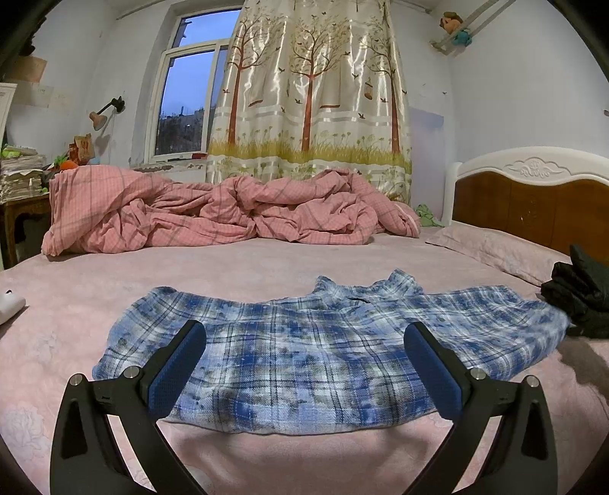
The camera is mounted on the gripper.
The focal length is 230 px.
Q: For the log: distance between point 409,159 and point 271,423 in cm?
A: 143.9 cm
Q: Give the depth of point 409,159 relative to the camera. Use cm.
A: 121.2 cm
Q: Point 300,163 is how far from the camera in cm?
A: 127.2 cm
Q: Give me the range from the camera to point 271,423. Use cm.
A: 12.2 cm
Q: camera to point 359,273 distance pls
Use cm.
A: 50.0 cm
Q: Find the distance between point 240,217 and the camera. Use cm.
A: 76.8 cm
